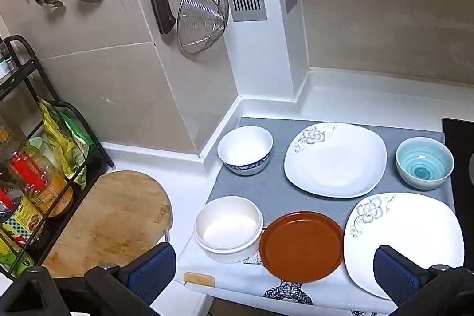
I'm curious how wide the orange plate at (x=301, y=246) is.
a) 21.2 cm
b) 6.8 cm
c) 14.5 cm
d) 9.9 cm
c

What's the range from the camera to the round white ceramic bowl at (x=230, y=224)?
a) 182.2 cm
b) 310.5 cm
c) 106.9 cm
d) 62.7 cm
d

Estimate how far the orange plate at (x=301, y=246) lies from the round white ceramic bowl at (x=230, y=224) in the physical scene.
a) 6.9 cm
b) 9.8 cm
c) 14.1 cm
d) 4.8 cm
c

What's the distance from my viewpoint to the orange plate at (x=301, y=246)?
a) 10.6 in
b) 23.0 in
b

